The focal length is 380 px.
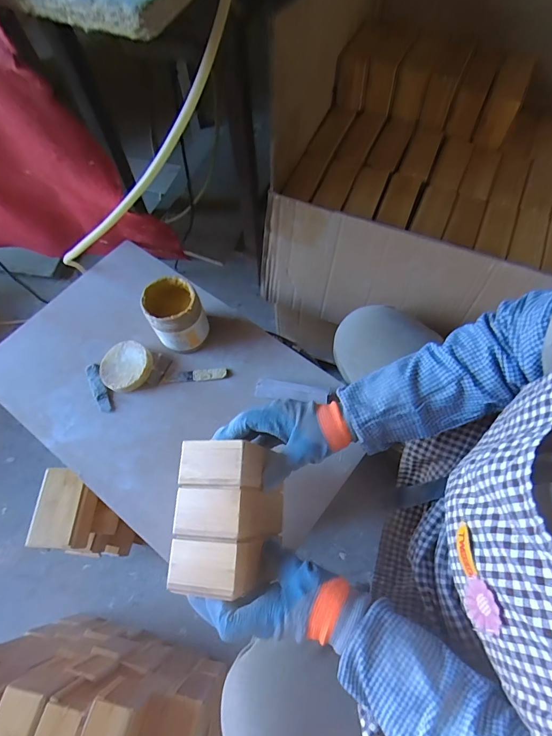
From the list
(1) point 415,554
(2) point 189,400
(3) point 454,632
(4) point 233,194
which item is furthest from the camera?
(4) point 233,194

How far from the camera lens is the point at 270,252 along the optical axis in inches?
26.78

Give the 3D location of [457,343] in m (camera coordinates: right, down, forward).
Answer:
(0.199, -0.026, 0.407)

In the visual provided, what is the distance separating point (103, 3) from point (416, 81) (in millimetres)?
625

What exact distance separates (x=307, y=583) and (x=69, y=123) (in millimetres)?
554

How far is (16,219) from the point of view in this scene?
0.740 meters

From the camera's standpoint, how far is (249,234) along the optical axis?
3.382ft

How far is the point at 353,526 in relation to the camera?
0.853 meters

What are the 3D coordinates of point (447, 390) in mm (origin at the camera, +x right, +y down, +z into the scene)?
(185, 25, 395)

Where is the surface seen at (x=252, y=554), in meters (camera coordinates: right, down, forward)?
(-0.024, 0.190, 0.371)

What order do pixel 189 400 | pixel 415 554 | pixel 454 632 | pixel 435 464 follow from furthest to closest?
pixel 189 400 → pixel 435 464 → pixel 415 554 → pixel 454 632

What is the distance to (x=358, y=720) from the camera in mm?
333

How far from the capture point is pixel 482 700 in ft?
0.912

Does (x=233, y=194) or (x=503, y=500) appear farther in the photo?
(x=233, y=194)

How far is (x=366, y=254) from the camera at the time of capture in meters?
0.603

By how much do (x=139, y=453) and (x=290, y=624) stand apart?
332mm

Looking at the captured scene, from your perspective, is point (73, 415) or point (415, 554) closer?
point (415, 554)

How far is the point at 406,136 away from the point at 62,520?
0.911 metres

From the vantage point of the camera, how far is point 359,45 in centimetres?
76.8

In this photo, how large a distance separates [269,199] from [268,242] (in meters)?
0.071

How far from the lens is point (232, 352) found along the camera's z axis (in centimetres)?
64.2

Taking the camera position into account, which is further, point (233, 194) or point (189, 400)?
point (233, 194)

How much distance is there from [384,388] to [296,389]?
7.62 inches
